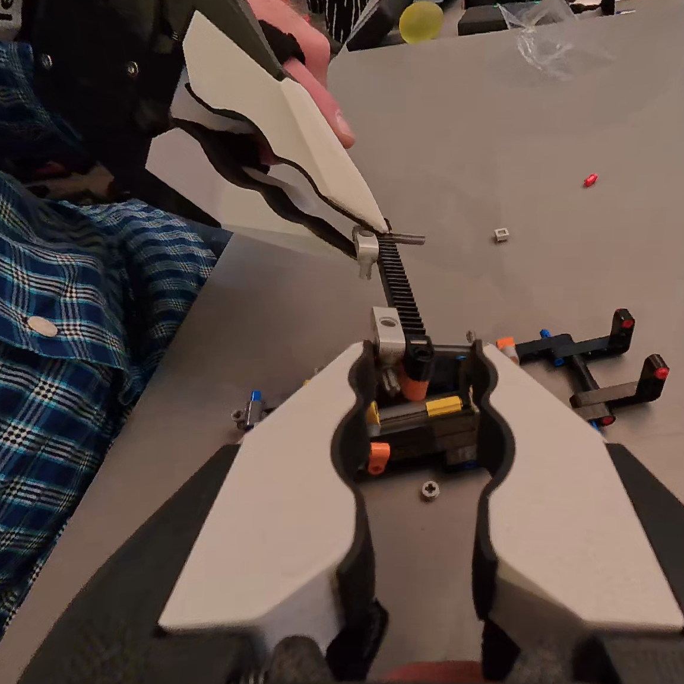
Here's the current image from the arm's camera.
distance camera the point at (x=157, y=350)
(Unit: centimeters)
Depth: 34.0 centimetres.
From the camera, how far is the point at (x=252, y=626)? (Unit: centimeters)
Its depth is about 6.2 centimetres.
Work out how far the point at (x=353, y=179) is from the camera's viewpoint. (Unit: centimeters)
I'd estimate 20.0 centimetres.
Can you estimate how far the point at (x=81, y=184) is from the point at (x=598, y=440)? (Unit: centimeters)
approx 242.0 centimetres
distance camera the point at (x=598, y=440)
(Unit: centimeters)
I'd estimate 8.5 centimetres.
Say which is more distant from the camera: the point at (x=49, y=398) or the point at (x=81, y=184).
The point at (x=81, y=184) lies farther out.
Quick one: depth of the point at (x=33, y=388)? (Unit: centimeters)
Roughly 25.0 centimetres from the viewpoint.
Now find how far the point at (x=157, y=350) is from the point at (x=252, y=626). (Unit: centimeters)
It's about 29.9 centimetres.
